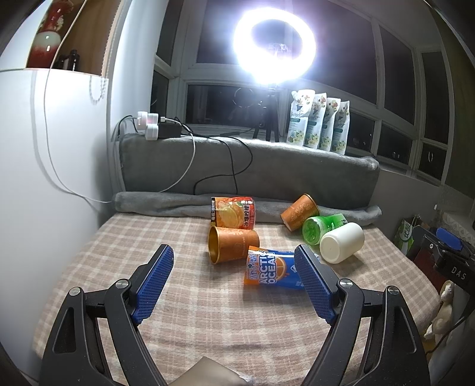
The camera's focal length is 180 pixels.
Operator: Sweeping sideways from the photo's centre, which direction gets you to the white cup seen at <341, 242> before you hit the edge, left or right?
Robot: right
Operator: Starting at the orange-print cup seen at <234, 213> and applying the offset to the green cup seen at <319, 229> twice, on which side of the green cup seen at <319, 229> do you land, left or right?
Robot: right
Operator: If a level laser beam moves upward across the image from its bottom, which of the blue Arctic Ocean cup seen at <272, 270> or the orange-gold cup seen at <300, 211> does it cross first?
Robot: the blue Arctic Ocean cup
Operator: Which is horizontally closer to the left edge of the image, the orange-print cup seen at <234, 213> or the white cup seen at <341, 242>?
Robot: the orange-print cup
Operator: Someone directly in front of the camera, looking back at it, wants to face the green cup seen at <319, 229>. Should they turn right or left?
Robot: left
